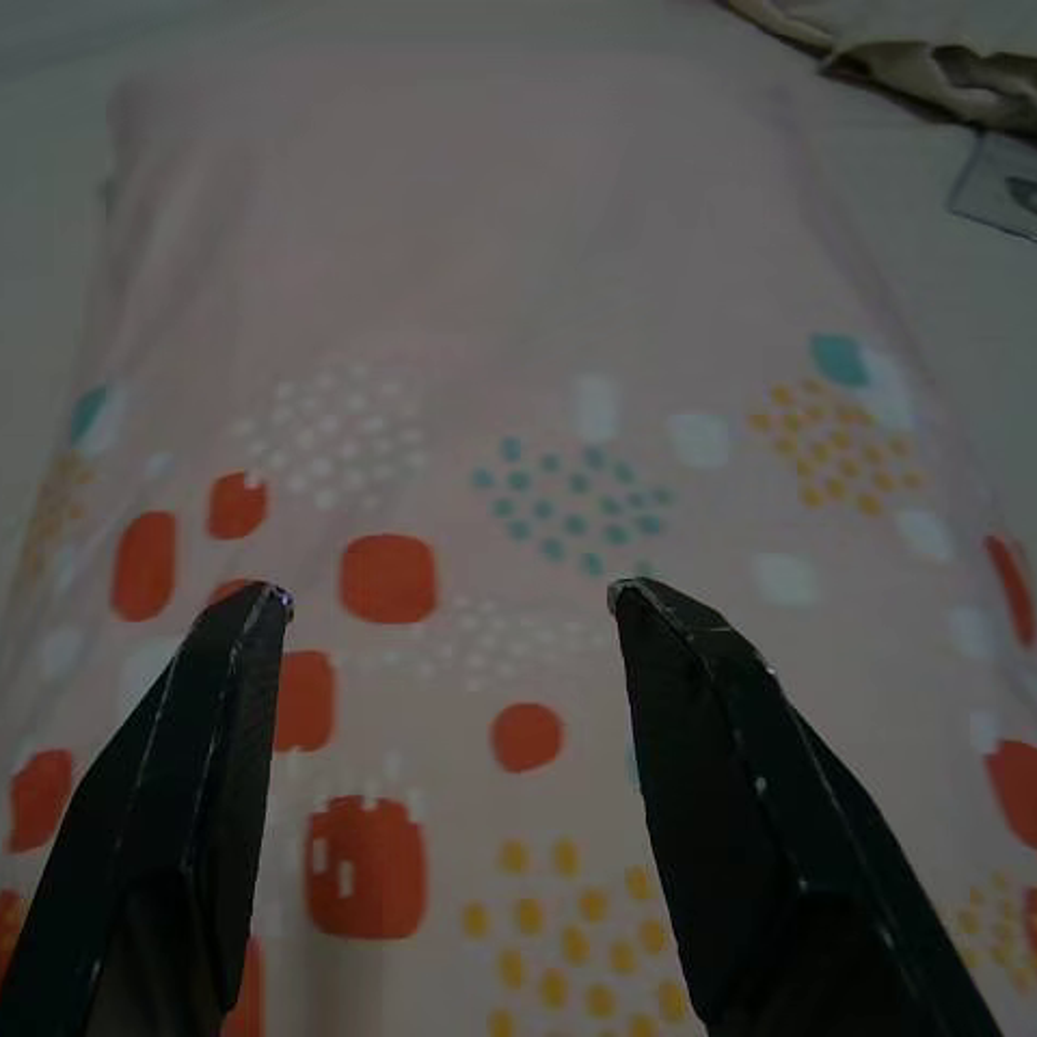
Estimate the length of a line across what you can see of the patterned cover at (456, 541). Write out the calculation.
True size ≈ 35.5 cm
Edge pixels: (29, 541), (1014, 541)
Size in the image = 1014 - 29 = 985 px
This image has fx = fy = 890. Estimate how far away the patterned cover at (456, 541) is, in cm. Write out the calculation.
Depth = focal length * true size / size in the image = 890 * 35.5 / 985 = 32.1 cm
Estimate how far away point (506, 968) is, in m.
0.216
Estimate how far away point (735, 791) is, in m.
0.078
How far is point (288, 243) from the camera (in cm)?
34.9
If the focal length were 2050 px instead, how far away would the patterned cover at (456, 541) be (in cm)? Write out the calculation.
Depth = focal length * true size / size in the image = 2050 * 35.5 / 985 = 73.9 cm
